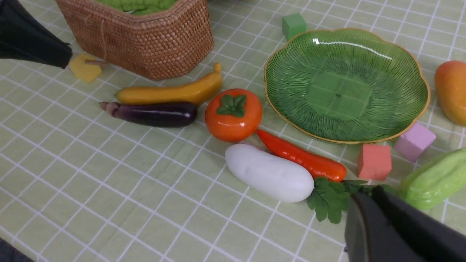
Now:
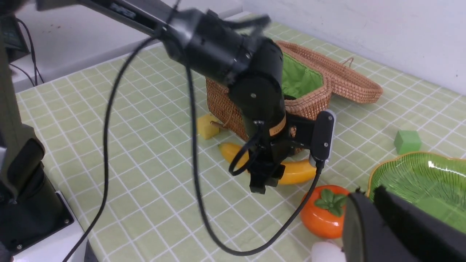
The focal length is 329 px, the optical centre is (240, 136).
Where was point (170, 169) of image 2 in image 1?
[57, 127]
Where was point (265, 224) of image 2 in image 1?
[178, 148]
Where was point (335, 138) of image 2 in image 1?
[227, 43]
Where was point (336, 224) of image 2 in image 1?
[243, 124]
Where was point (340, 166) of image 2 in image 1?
[237, 70]
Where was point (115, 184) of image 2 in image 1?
[0, 162]
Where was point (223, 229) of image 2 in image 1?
[135, 167]
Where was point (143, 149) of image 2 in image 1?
[20, 115]
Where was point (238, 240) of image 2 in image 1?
[153, 173]
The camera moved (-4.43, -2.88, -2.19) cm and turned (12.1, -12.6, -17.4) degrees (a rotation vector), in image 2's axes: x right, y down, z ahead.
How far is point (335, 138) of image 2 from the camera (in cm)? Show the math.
Match in image 1: (227, 43)
Lens distortion: small
Without the rotation = (227, 43) rotated by (-12.1, 12.6, 17.4) degrees = (316, 124)
Disparity in x = 316 - 335 = -19 px
Pixels from centre = 316 - 240 = 76 px
Depth = (focal length * move right - pixels from centre * move ahead) / disparity = (329 * (-4.43) - 76 * (-2.19)) / (-19) = (-1457.47 - (-166.44)) / (-19) = -1291.03 / (-19) = 67.9 cm
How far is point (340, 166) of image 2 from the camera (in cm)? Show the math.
Match in image 1: (237, 70)
Lens distortion: small
Without the rotation = (237, 70) rotated by (-12.1, 12.6, 17.4) degrees = (319, 152)
Disparity in x = 319 - 340 = -21 px
Pixels from centre = 319 - 240 = 79 px
Depth = (focal length * move right - pixels from centre * move ahead) / disparity = (329 * (-4.43) - 79 * (-2.19)) / (-21) = (-1457.47 - (-173.01)) / (-21) = -1284.46 / (-21) = 61.2 cm
